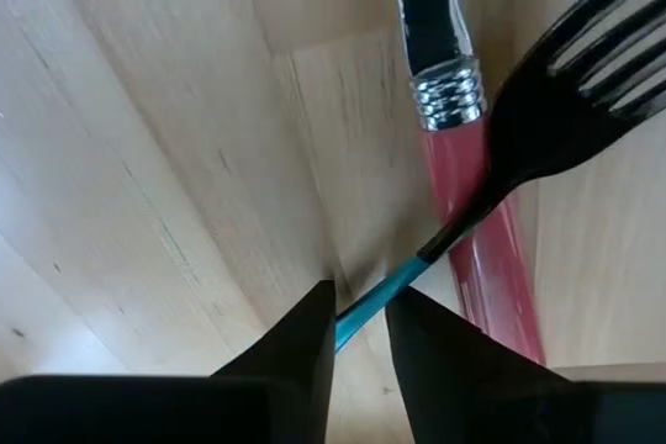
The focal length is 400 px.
Q1. Does the blue-handled fork seen at 566,100 need to move down or up in the image so that it reaches the pink-handled utensil seen at 481,234?
A1. Down

Q2. The gripper stays where it is. In which sideways direction in the picture should the blue-handled fork seen at 566,100 be moved to line up with it?
A2. Left

Q3. which way to slide the pink-handled utensil seen at 481,234 so it lines up with the gripper, left or right in the photo?
A3. Left

